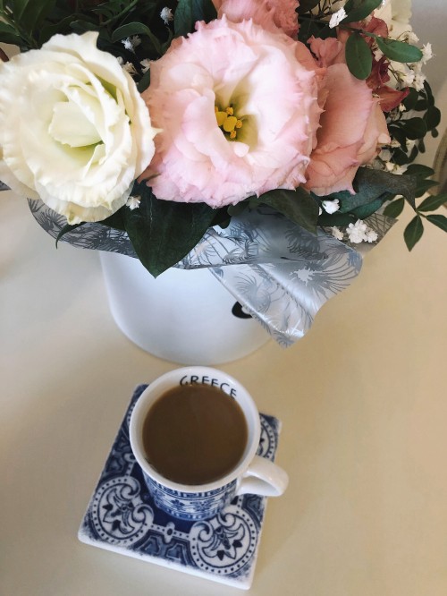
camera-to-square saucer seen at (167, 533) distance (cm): 43.7
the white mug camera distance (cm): 41.0
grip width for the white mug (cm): 6.6
